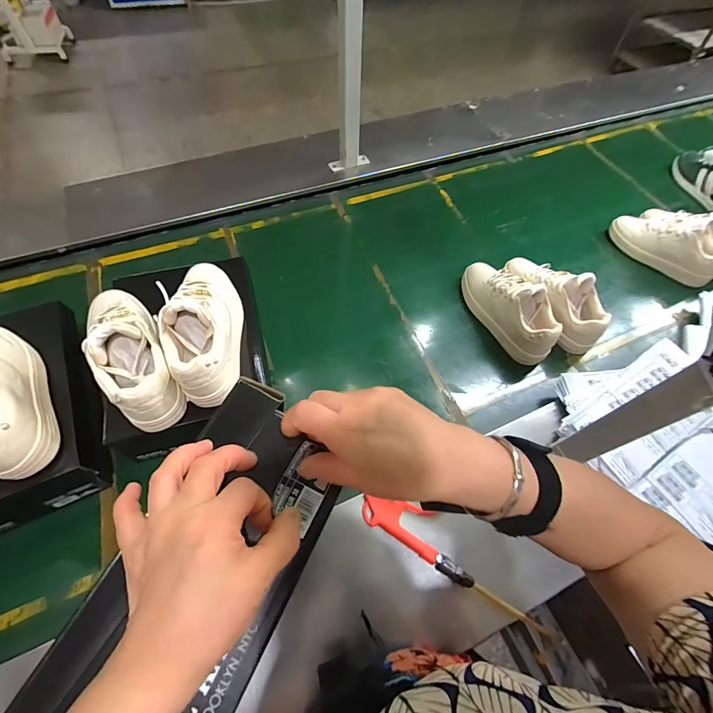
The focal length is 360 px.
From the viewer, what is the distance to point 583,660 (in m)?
0.704

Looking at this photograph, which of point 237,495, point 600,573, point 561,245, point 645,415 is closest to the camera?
point 237,495

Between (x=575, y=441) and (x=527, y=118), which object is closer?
(x=575, y=441)

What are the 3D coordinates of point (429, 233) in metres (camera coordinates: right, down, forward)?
(0.186, -0.310, 0.923)

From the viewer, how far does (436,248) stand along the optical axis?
2.935 ft

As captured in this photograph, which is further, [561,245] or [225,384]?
[561,245]

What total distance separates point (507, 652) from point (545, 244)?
1133mm

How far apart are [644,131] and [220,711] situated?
1604 mm

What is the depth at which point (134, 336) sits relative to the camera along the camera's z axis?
1.582 feet

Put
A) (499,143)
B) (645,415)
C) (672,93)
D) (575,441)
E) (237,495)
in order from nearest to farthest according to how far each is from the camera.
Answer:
(237,495) < (645,415) < (575,441) < (499,143) < (672,93)

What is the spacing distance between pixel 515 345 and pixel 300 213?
23.95 inches

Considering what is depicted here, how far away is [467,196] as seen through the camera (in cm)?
101.9

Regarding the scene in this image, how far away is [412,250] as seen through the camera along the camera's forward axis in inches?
35.22

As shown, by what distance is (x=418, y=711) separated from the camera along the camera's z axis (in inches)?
9.02

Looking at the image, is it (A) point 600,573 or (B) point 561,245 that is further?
(B) point 561,245

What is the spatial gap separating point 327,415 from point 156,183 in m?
0.986

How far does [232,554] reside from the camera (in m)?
0.207

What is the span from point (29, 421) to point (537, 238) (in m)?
1.109

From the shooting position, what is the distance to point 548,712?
0.678 ft

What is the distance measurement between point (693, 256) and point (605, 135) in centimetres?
53.6

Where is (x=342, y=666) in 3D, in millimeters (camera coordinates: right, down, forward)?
(-16, 335, 395)

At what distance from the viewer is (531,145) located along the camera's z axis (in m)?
1.149

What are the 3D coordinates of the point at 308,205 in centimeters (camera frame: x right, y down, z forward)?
(-12.4, -39.1, 94.7)
